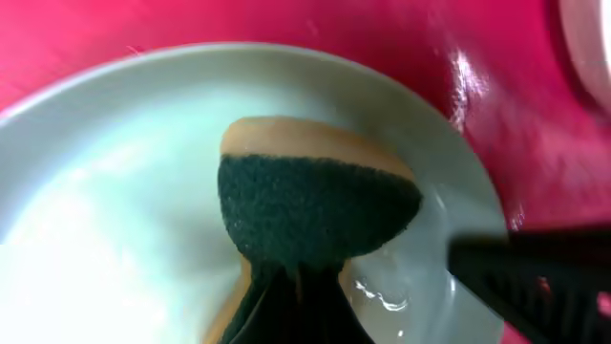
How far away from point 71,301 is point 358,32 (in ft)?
0.397

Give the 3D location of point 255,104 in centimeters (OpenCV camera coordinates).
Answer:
(-1.5, -2.1, 9.3)

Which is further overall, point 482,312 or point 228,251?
point 482,312

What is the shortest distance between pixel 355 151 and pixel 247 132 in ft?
0.116

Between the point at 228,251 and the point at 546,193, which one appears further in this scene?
the point at 546,193

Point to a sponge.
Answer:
(320, 200)

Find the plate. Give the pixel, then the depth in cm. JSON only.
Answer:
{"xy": [115, 191], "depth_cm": 9.1}

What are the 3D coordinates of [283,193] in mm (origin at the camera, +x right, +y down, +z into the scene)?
(-6, 5, 82)

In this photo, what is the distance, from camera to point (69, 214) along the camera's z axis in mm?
88

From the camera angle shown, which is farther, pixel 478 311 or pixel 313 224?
pixel 478 311

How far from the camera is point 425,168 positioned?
0.117m

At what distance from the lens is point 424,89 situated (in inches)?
4.38

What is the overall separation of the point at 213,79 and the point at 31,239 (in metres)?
0.068

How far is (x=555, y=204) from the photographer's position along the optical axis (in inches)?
5.74

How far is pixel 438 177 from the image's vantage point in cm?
12.0

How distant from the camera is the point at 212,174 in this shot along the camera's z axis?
0.095 m

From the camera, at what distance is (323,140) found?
9.5cm

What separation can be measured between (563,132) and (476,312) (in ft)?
0.290

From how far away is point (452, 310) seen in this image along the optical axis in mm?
133
